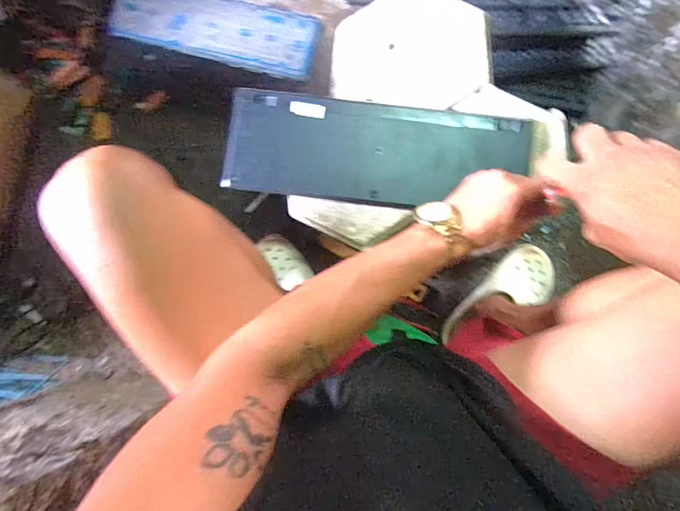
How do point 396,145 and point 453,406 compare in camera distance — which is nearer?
point 453,406

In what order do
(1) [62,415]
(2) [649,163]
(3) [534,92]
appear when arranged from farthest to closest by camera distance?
1. (3) [534,92]
2. (1) [62,415]
3. (2) [649,163]

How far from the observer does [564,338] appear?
0.41 m

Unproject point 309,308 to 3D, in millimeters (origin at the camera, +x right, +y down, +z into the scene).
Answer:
(-25, 45, 327)

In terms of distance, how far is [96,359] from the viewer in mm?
765

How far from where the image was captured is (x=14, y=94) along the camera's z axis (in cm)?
75.8

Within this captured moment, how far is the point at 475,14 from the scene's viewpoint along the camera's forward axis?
0.52 meters

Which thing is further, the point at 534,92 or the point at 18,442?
the point at 534,92

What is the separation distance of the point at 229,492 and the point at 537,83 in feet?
2.73

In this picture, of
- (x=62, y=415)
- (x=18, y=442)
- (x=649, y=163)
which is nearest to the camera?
(x=649, y=163)

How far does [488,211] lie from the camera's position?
39.6 centimetres

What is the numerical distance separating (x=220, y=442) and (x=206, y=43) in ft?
2.67

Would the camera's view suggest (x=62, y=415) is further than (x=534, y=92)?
No

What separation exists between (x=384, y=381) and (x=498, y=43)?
2.172 ft

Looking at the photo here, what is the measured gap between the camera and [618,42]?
714 millimetres

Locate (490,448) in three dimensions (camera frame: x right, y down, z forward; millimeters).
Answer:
(143, 181, 355)

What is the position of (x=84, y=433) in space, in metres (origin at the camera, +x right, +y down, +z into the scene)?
(-0.334, 0.233, 0.527)

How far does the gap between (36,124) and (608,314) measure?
106.3cm

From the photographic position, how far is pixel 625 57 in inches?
28.27

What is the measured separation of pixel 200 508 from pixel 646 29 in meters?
1.07

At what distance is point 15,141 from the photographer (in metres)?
0.78

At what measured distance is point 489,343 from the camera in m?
0.50

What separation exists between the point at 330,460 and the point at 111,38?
901mm
